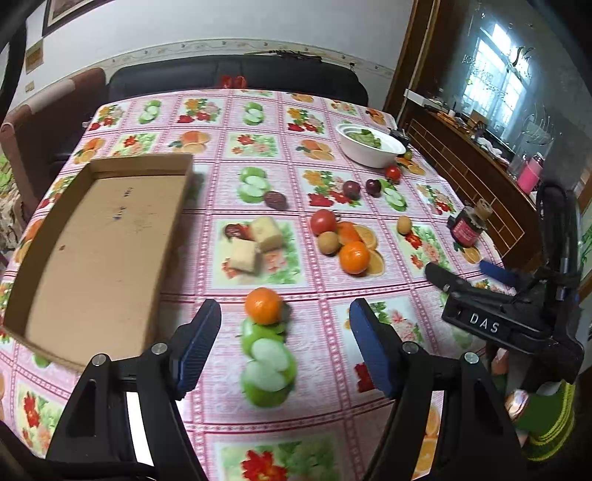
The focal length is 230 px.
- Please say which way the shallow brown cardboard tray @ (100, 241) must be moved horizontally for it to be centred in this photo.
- right
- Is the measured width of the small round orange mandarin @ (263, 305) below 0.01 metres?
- nope
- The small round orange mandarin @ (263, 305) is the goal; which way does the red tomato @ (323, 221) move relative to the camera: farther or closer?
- closer
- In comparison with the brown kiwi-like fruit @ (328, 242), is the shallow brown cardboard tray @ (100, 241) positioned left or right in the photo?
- left
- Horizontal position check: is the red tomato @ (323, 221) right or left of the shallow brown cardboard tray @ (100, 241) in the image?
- right
